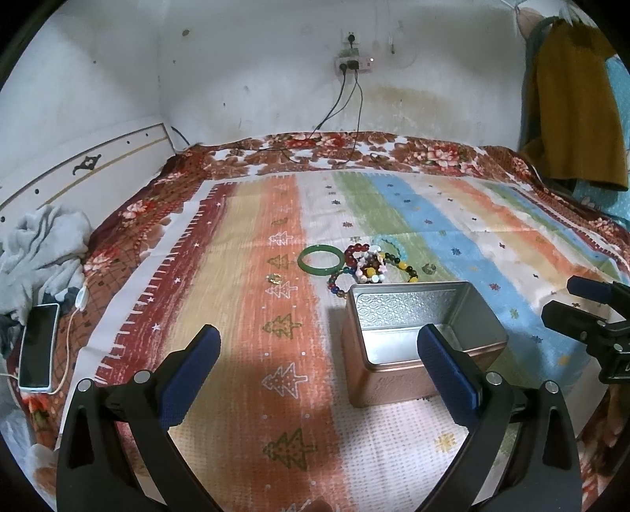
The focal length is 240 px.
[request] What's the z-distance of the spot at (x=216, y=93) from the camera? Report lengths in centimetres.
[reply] 90.5 cm
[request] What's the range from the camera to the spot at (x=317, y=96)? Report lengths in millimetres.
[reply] 969 mm
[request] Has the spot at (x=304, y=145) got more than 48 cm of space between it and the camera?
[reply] Yes
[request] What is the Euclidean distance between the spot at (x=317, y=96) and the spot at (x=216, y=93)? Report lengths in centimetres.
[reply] 50.4 cm
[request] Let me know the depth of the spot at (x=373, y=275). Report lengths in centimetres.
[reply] 33.7 cm
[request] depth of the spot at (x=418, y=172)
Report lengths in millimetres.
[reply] 834 mm
